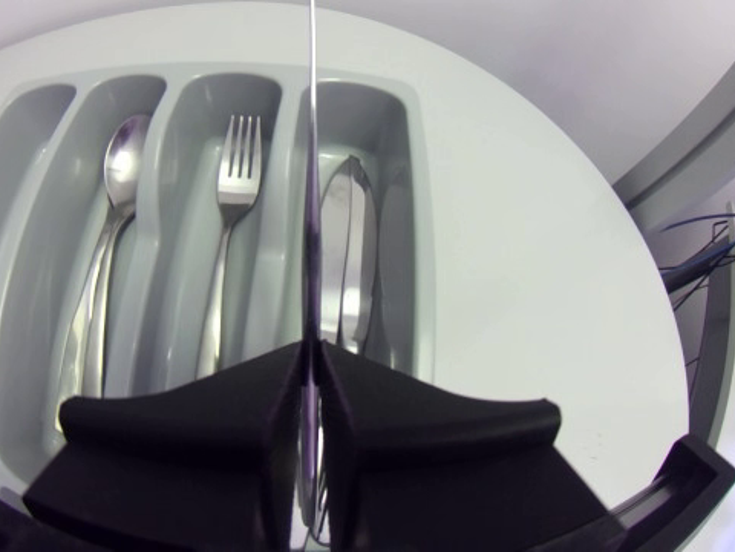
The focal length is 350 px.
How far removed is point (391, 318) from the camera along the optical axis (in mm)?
156

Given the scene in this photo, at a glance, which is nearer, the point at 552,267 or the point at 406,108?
the point at 406,108

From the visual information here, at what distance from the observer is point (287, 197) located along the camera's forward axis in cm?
15.2

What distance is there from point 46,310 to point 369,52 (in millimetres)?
316

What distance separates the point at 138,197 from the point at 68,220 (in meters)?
0.057

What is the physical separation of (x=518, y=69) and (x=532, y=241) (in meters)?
0.318

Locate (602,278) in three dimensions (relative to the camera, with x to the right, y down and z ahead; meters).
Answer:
(0.194, 0.005, 0.238)

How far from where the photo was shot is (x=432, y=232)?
146 mm

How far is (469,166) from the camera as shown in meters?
0.241

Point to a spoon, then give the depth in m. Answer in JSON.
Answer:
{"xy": [123, 154], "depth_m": 0.157}

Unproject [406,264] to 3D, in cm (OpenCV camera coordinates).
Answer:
(1.7, -0.5, 14.8)

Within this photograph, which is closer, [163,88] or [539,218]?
[163,88]

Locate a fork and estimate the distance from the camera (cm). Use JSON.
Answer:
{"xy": [235, 154], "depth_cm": 18.3}

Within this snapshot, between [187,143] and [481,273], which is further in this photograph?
[481,273]

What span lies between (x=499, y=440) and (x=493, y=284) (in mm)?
180

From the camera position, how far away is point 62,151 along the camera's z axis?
0.401ft

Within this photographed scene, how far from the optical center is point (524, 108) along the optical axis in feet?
0.950

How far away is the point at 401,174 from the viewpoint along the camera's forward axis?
16.7cm

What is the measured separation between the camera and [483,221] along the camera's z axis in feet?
0.740
